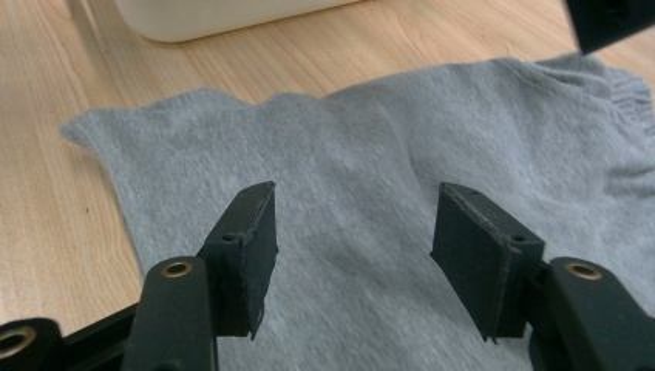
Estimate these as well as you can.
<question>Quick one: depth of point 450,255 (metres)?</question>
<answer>approx. 0.094m</answer>
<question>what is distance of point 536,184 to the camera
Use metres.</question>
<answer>approx. 0.182m</answer>
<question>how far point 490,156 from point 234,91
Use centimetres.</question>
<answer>approx. 16.0cm</answer>
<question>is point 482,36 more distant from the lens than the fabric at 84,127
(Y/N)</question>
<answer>Y</answer>
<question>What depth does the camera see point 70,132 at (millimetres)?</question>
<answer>approx. 172mm</answer>
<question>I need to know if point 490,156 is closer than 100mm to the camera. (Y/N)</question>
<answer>N</answer>
